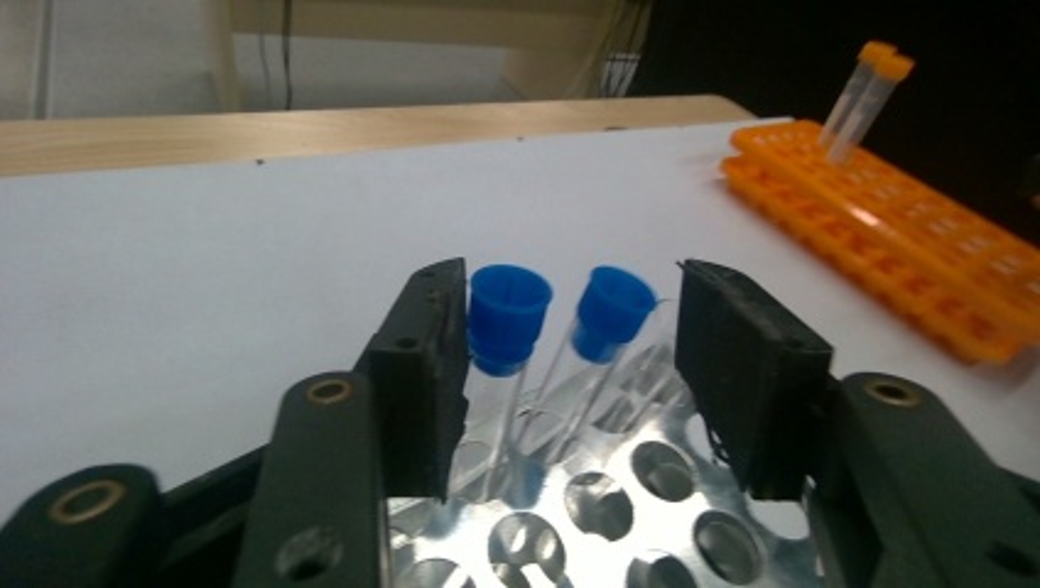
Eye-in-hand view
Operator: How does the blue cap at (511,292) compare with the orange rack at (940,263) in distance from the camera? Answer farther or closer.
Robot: Closer.
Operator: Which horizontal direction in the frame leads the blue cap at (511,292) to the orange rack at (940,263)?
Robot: Right.
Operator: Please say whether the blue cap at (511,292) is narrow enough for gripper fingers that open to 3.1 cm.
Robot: Yes.
